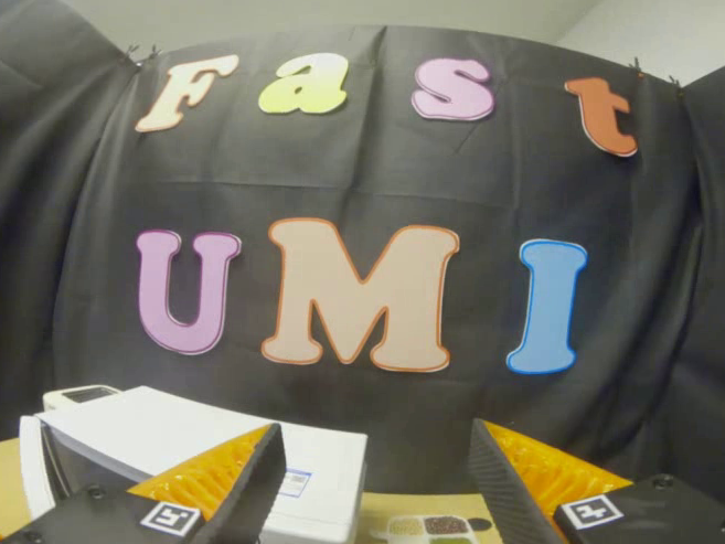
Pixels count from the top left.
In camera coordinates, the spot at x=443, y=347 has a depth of 68.6 centimeters.
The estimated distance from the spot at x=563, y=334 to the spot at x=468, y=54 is 83.2 centimeters.
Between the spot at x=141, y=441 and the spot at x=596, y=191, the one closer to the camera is the spot at x=141, y=441.
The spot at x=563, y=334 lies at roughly 66.7 centimeters from the camera.
